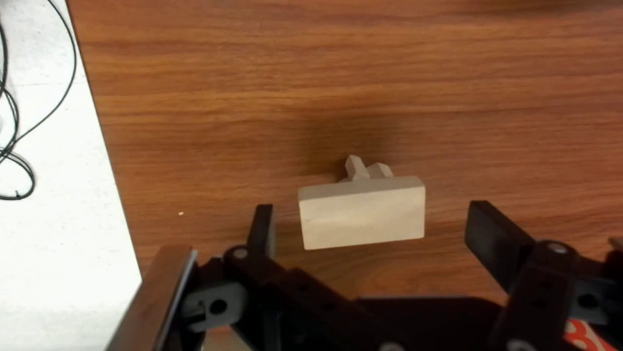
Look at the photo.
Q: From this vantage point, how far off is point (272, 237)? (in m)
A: The camera is 0.145 m from point (272, 237).
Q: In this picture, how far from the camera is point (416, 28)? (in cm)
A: Depth: 17.3 cm.
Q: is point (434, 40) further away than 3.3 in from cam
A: yes
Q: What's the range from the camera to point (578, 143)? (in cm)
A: 19.7 cm, roughly.
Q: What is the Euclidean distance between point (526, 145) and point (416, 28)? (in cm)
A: 9.0 cm
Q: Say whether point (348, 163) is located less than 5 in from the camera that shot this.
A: no
